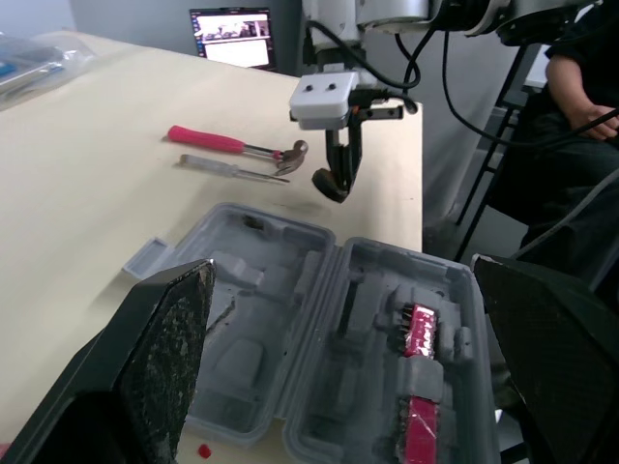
How far are the surface at <246, 207> and the surface at <173, 416> from each other? (in millimetres) Roughly is fine. Answer in a sentence.
It comes to 291 mm.

Please identify which of the surface at <360, 209> and the surface at <173, 416> is nearest the camera. Tell me briefly.
The surface at <173, 416>, I think.

With the surface at <548, 441> as zero, what's the depth of the surface at <246, 207>? (in millimetres) Roughly is fine. Answer in a sentence.
It's 282 mm deeper.

